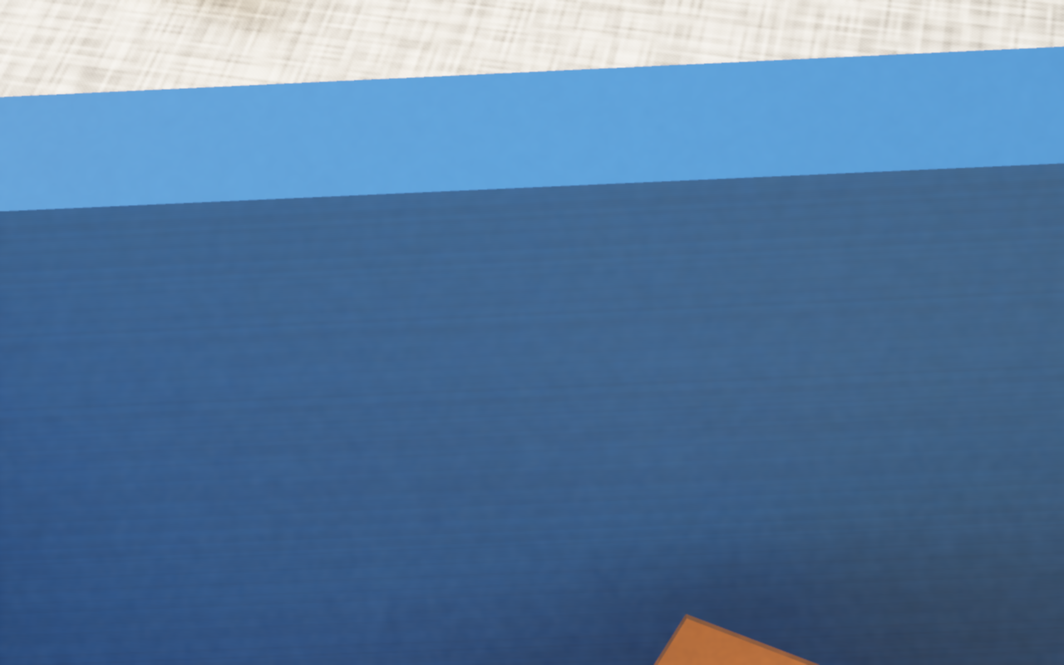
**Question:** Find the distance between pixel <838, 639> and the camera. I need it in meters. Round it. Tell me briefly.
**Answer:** Measured from the camera, pixel <838, 639> is 0.20 m away.

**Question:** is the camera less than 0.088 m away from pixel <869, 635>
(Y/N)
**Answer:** N.

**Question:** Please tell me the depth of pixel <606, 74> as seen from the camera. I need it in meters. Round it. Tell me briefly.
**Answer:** The distance from the camera to pixel <606, 74> is 0.14 m.

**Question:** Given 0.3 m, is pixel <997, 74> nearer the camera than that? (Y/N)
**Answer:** Y.

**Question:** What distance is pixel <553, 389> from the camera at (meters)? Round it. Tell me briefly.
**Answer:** The scene depth at pixel <553, 389> is 0.16 m.

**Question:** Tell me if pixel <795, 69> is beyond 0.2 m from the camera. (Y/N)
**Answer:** N.

